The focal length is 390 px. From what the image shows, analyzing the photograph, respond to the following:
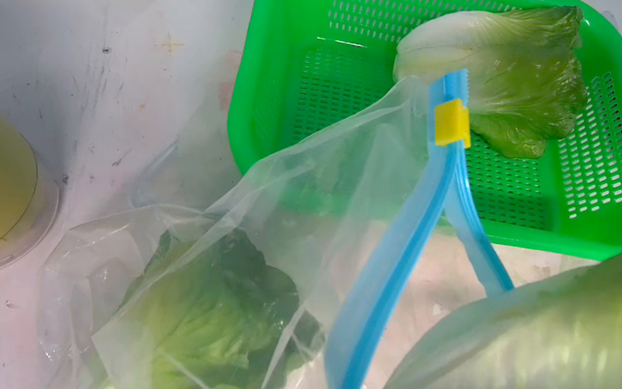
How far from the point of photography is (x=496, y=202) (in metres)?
0.401

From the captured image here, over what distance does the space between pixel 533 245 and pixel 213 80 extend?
0.330 meters

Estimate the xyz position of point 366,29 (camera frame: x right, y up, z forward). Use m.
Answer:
(0.063, 0.172, 0.428)

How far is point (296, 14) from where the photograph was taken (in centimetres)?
40.0

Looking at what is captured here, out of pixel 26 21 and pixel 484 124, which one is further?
pixel 26 21

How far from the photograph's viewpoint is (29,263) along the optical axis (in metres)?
0.333

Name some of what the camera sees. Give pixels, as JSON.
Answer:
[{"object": "zipper bag", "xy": [315, 192]}]

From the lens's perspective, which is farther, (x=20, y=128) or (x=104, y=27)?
(x=104, y=27)

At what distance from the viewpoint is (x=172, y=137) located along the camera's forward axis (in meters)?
0.383

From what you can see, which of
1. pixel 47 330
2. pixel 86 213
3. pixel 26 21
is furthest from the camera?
pixel 26 21

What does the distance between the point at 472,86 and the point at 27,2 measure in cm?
44.9

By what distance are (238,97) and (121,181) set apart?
0.143 m

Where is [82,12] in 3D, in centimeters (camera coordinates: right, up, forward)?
(-23.4, 17.7, 41.9)

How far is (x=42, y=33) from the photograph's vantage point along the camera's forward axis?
0.405 meters

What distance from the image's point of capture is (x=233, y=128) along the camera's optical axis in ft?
0.945

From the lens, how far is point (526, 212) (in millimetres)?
402

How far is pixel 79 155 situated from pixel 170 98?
9.2 cm

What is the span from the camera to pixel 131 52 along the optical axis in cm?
41.1
